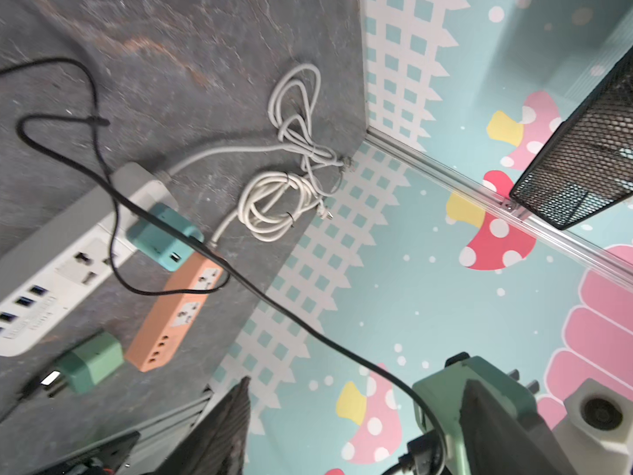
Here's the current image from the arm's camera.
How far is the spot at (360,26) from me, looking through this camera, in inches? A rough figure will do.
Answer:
19
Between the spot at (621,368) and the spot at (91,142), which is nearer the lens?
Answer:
spot at (91,142)
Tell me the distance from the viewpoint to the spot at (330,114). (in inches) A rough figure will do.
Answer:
21
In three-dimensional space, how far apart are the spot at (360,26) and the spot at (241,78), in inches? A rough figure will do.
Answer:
10
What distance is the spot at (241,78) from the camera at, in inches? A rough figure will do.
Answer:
13
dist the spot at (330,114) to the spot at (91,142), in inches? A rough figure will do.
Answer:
15
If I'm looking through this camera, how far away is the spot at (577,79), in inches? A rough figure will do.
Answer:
14
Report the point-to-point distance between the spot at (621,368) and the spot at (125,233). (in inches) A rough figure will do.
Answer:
36
